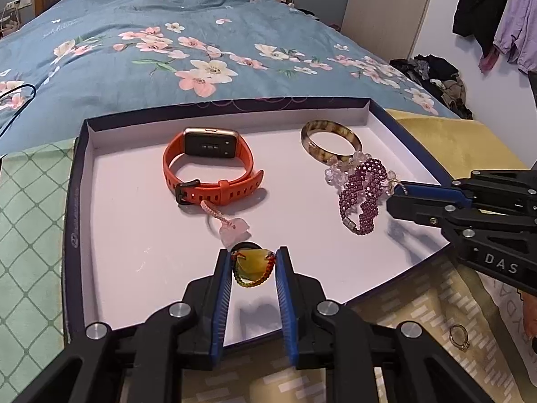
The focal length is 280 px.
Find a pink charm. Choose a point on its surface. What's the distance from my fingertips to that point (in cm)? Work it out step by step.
Where the fingertips would meet: pixel (251, 258), depth ≈ 13.1 cm
Pink charm: pixel (232, 232), depth ≈ 16.6 cm
Ahead = object depth - fingertip depth = 16.6 - 13.1 = 3.5 cm
Right of the fingertips ≈ -1.1 cm
Down from the fingertips ≈ -0.7 cm
Straight-line distance = √(ahead² + right² + down²) = √(3.5² + (-1.1)² + (-0.7)²) = 3.7 cm
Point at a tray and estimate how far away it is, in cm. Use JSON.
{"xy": [135, 248], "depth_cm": 15.6}
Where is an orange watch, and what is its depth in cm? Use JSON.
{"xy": [212, 142], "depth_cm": 21.0}
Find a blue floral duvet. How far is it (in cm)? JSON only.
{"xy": [182, 37], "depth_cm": 64.6}
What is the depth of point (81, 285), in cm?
11.4
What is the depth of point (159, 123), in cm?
22.0
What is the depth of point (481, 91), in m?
1.151
